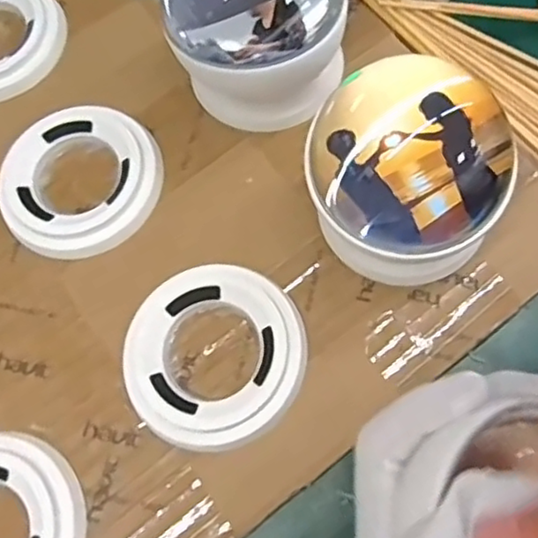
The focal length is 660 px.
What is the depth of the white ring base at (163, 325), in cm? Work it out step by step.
Endpoints: (216, 263), (216, 452)
Actual span ≈ 7.5 cm
Span in the image = 452 - 263 = 189 px
Depth = focal length · actual span / span in the image = 660 · 7.5 / 189 = 26.2 cm
